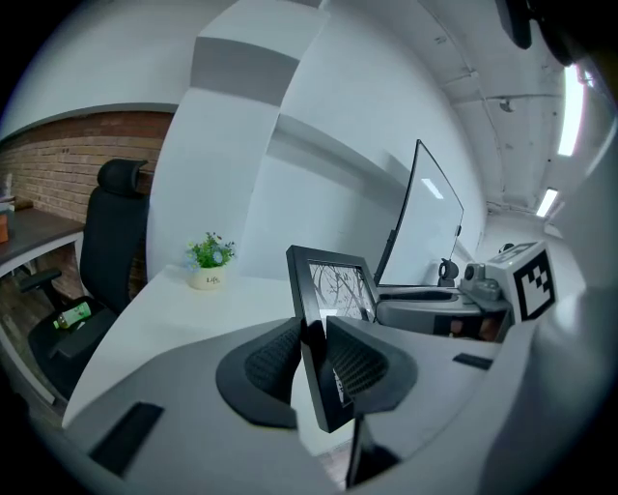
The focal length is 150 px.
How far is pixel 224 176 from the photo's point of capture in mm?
466

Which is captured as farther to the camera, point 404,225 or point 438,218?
point 438,218

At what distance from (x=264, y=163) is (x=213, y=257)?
0.527 metres

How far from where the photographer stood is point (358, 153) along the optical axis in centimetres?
67.0

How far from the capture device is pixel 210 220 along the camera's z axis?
48.8 centimetres

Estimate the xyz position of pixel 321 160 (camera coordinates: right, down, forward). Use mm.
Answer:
(57, -486, 758)

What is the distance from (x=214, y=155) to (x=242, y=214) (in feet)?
0.820

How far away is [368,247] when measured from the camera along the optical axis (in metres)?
1.051

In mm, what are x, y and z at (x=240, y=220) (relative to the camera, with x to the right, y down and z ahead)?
(-272, -96, 532)

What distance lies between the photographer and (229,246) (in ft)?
1.512

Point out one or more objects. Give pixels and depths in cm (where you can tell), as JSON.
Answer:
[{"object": "plant", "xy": [210, 258], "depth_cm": 39.3}, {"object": "brick wall", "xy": [68, 164]}, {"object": "black office chair", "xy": [112, 231]}]

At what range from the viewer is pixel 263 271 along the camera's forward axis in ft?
2.636

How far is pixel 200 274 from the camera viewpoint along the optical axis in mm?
390

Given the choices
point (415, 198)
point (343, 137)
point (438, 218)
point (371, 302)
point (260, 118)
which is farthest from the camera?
point (438, 218)

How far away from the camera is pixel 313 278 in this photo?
136 mm

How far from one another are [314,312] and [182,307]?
0.411 m

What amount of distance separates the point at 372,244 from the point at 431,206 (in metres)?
0.498

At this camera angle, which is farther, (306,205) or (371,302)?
(306,205)
